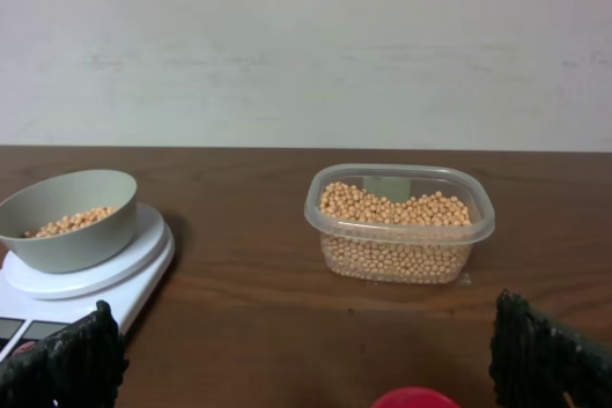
Measured sideways from the fingers, the position of the scale at (28,302) is 23.0 centimeters left.
From the look of it, the bowl at (79,191) is 37.7 centimeters from the camera.
The side of the gripper that the bowl at (79,191) is on is the left.
The approach-axis offset between the TCP and the scale at (28,302) is 17.9 centimeters.
